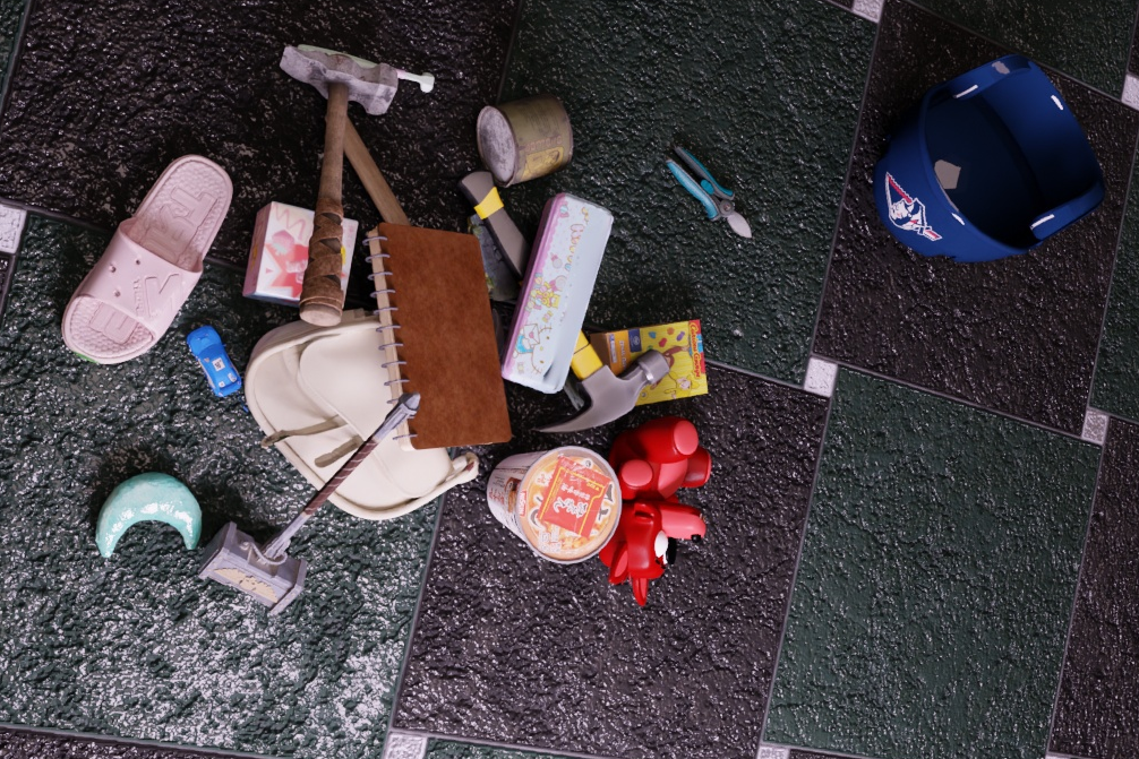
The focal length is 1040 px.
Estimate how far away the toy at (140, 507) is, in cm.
104.6
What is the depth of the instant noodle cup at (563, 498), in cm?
114.4
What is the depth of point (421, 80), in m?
1.119
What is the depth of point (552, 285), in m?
1.137
